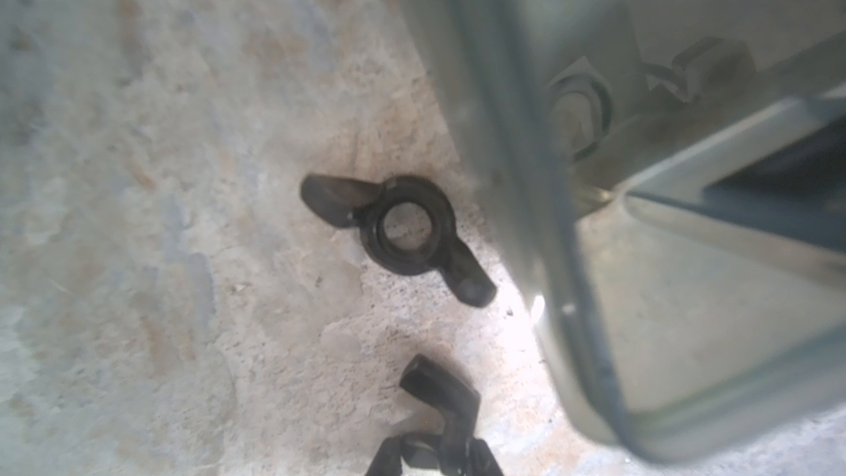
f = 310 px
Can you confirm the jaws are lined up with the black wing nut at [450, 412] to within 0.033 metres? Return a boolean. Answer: true
